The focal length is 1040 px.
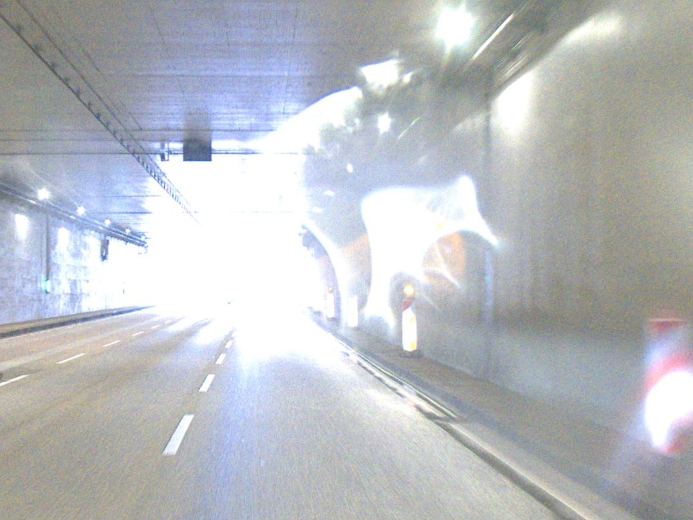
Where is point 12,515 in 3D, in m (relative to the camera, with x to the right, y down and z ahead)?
(-2.23, 1.63, 6.79)

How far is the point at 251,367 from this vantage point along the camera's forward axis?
2029 cm

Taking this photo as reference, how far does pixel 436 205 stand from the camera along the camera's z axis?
70.4 ft

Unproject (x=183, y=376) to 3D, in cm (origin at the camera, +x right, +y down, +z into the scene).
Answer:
(-283, 192, 1785)

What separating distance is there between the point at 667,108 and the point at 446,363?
10812mm

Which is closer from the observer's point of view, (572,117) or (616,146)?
(616,146)

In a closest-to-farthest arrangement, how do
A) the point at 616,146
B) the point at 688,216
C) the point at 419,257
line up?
the point at 688,216
the point at 616,146
the point at 419,257

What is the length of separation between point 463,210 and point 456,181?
83 cm

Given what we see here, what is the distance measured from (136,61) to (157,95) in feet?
10.1

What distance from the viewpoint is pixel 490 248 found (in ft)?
54.2

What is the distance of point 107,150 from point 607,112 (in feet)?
65.1

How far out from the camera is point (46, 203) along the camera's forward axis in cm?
4258

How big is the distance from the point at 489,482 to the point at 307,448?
230 cm

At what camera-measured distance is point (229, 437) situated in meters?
10.6

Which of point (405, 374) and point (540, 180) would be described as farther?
point (405, 374)

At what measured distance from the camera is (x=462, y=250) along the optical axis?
18.8m

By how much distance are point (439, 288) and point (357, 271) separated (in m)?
17.3

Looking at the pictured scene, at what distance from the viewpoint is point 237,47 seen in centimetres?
1661

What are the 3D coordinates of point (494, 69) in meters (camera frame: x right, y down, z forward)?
(2.22, -2.74, 15.92)

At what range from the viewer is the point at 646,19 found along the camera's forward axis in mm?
9948

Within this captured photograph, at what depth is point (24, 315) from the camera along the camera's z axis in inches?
1523

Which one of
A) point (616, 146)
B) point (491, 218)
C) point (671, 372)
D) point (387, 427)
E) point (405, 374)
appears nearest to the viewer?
point (671, 372)

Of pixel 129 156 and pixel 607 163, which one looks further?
pixel 129 156
